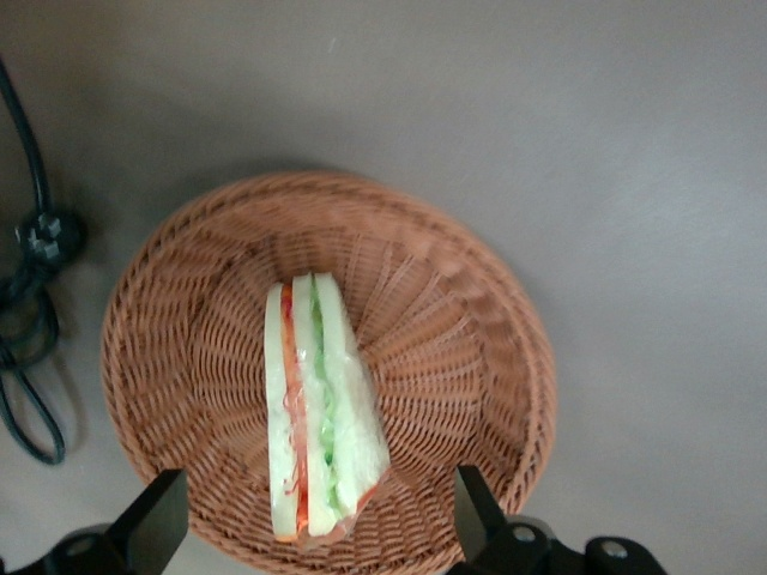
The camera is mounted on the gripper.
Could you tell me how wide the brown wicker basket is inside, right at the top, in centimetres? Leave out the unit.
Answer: 26.7
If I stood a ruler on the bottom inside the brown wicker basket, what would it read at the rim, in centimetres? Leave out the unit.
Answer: 3.9
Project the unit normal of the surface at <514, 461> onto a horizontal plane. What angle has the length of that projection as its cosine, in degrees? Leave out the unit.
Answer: 22
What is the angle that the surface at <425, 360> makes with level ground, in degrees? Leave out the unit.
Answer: 6
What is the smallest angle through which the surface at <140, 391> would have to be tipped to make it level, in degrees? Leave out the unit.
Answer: 58
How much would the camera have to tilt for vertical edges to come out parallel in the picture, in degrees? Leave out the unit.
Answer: 72
